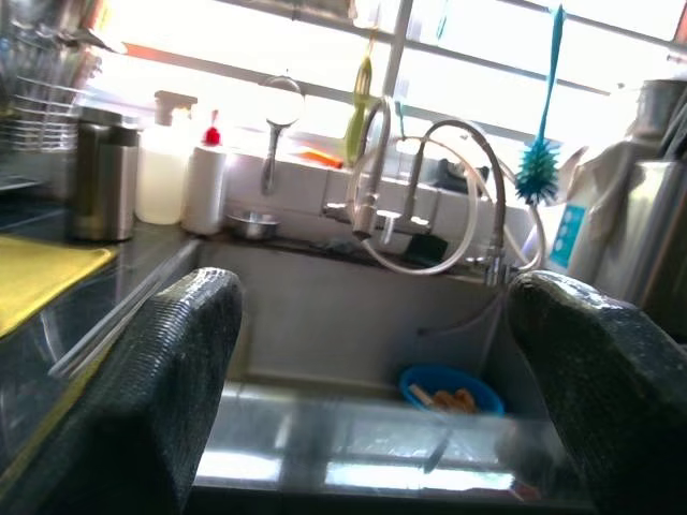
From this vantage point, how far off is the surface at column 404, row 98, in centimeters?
75.3 centimeters
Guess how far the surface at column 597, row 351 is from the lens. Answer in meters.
0.069 meters
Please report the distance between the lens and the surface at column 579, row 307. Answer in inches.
3.0 inches
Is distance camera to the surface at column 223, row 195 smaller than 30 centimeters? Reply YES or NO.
NO
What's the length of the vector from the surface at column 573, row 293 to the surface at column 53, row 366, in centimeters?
29.2 centimeters
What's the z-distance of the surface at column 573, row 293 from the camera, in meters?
0.081 meters
